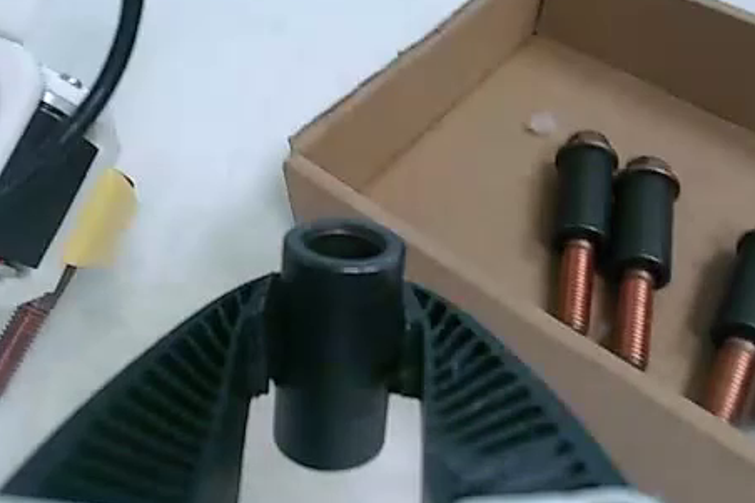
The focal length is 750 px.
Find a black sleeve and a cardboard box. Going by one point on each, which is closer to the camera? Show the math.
Black sleeve: pixel (338, 341), depth ≈ 11.5 cm
Cardboard box: pixel (411, 107), depth ≈ 28.2 cm
Comparison: 11.5 < 28.2
Closer: black sleeve
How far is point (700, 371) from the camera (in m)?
0.23
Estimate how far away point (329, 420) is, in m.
0.12
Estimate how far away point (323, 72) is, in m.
0.34
